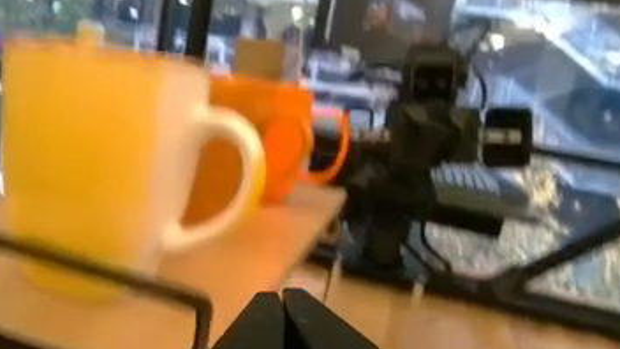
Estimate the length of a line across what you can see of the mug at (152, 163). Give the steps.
Actual size ≈ 10.4 cm
Endpoints: (1, 135), (261, 184)
Apparent size = √((261 − 1)² + (184 − 135)²) = 265 px
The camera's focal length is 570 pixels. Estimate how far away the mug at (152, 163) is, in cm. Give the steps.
Distance = focal length × actual size ÷ apparent size = 570 × 10.4 ÷ 265 = 22.4 cm
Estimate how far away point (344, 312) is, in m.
0.65
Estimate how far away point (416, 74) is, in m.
0.61
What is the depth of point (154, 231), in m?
0.24
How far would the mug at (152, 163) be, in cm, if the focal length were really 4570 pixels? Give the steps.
Distance = focal length × actual size ÷ apparent size = 4570 × 10.4 ÷ 265 = 179.4 cm
